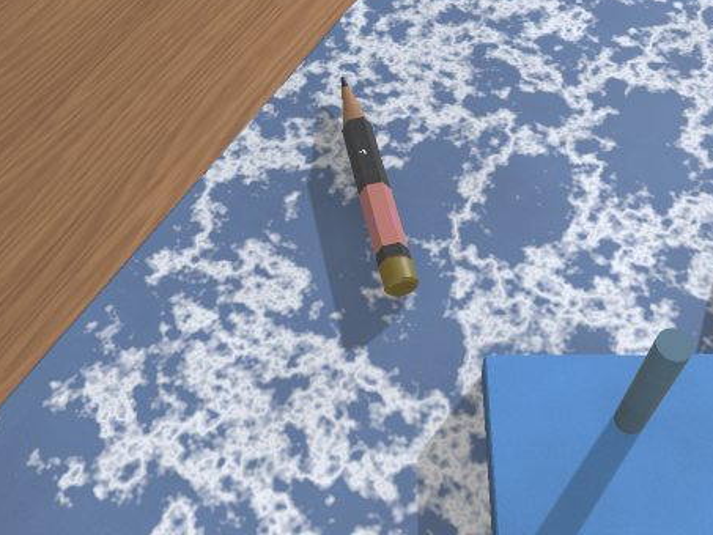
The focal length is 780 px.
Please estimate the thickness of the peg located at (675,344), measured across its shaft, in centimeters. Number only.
0.7

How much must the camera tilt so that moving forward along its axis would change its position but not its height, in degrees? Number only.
59

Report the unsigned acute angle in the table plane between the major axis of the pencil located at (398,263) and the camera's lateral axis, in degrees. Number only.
78

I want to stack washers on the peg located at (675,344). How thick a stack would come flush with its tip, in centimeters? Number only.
4.3

